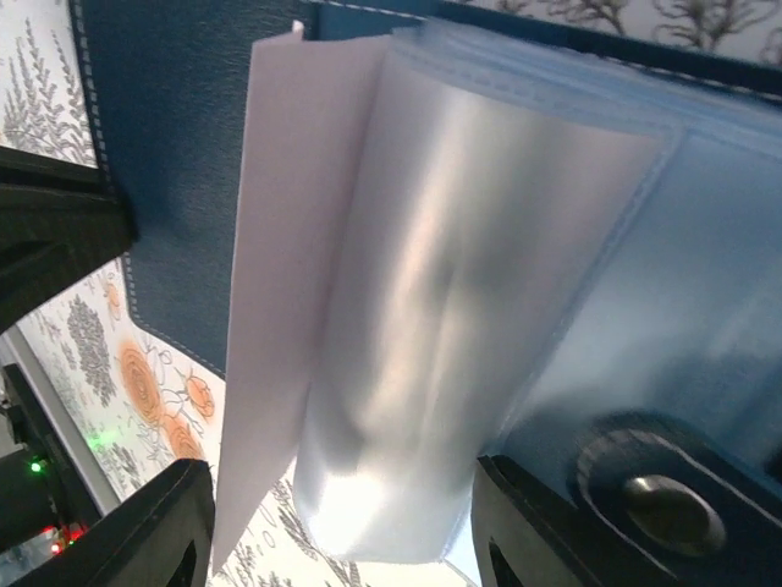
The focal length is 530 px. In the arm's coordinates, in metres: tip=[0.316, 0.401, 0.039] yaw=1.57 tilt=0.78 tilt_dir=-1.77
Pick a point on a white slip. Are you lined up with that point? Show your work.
White slip: pixel (288, 269)
Where the gripper would land, going straight down: (379, 465)
Error right in the image: about -0.009 m
Error up in the image: about 0.040 m
Image right, in the arm's axes = (cos(yaw), sin(yaw)) = (cos(1.57), sin(1.57)) = (0.001, 1.000)
Image up, in the arm's axes = (-sin(yaw), cos(yaw)) = (-1.000, 0.001)
Move = error right * image right + error up * image up = -0.009 * (0.001, 1.000) + 0.040 * (-1.000, 0.001) = (-0.040, -0.009) m
Goal = tip + move = (0.316, 0.401) + (-0.040, -0.009) = (0.276, 0.392) m
Length of the move = sqrt((-0.040)^2 + (-0.009)^2) = 0.041 m
Lined up (within 0.02 m)? 0.041 >= 0.02, so no
